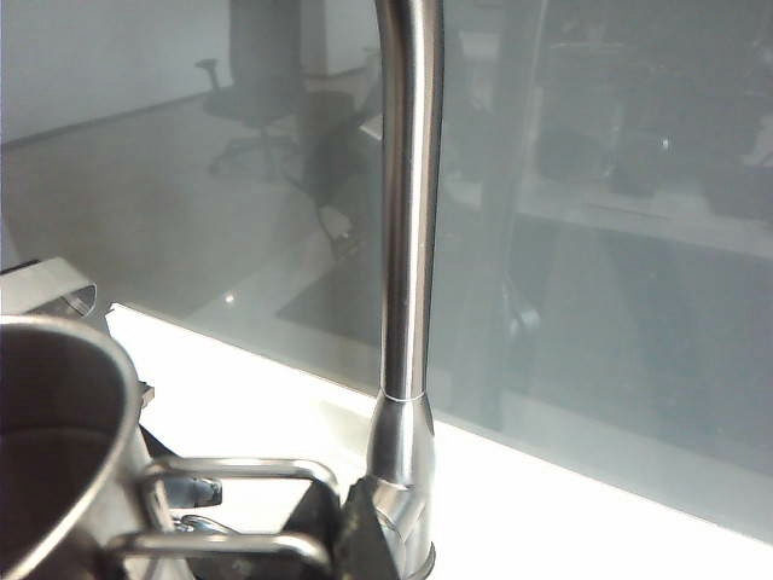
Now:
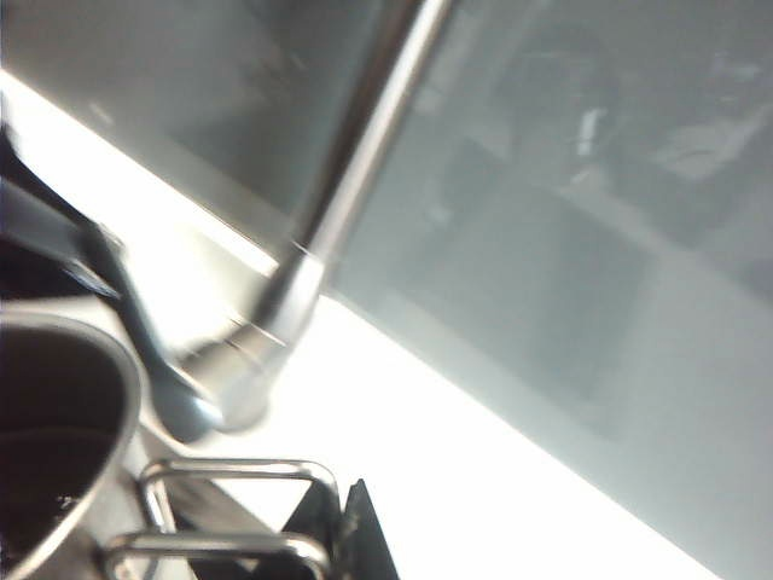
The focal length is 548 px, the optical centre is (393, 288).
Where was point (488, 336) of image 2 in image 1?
[610, 420]
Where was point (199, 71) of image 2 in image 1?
[278, 256]
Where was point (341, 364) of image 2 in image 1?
[472, 482]
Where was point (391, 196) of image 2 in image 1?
[467, 311]
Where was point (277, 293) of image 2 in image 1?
[382, 437]
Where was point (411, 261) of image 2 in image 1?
[506, 365]
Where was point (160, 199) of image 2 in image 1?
[275, 369]
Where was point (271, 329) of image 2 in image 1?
[388, 476]
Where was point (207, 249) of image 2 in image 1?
[323, 402]
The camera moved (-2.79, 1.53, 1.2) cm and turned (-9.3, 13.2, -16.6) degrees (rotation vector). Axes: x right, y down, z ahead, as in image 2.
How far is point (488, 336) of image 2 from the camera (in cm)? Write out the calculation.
Match in image 1: (610, 420)
Lens distortion: small
Corrected for the turn = (610, 420) rotated by (9.3, -13.2, 16.6) degrees = (441, 359)
Disparity in x = 441 - 488 = -47 px
Pixels from centre = 441 - 393 = 48 px
Depth = (focal length · move right - pixels from centre · move ahead) / disparity = (548 · (-2.79) - 48 · 1.2) / (-47) = (-1528.92 - 57.6) / (-47) = -1586.52 / (-47) = 33.8 cm
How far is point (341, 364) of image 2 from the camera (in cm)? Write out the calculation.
Match in image 1: (472, 482)
Lens distortion: small
Corrected for the turn = (472, 482) rotated by (9.3, -13.2, 16.6) degrees = (302, 384)
Disparity in x = 302 - 341 = -39 px
Pixels from centre = 302 - 393 = -91 px
Depth = (focal length · move right - pixels from centre · move ahead) / disparity = (548 · (-2.79) - (-91) · 1.2) / (-39) = (-1528.92 - (-109.2)) / (-39) = -1419.72 / (-39) = 36.4 cm
